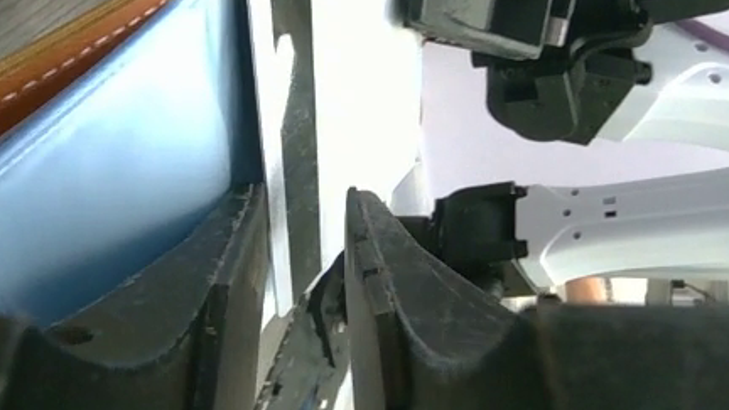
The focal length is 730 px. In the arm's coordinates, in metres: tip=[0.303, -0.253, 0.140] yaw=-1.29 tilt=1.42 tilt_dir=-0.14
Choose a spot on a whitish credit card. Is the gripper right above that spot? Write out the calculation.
Whitish credit card: pixel (291, 70)
Where the gripper would land: (298, 194)
Error right in the picture: about -0.018 m
Error up in the picture: about 0.021 m
Picture right, in the arm's axes = (cos(yaw), sin(yaw)) = (cos(-1.29), sin(-1.29)) = (0.277, -0.961)
Picture up, in the arm's axes = (-sin(yaw), cos(yaw)) = (0.961, 0.277)
Move = error right * picture right + error up * picture up = -0.018 * (0.277, -0.961) + 0.021 * (0.961, 0.277) = (0.015, 0.023) m
Goal = tip + move = (0.303, -0.253) + (0.015, 0.023) = (0.318, -0.230) m
Distance to move = sqrt(0.015^2 + 0.023^2) = 0.027 m
Lined up (within 0.02 m)? 0.027 >= 0.02, so no
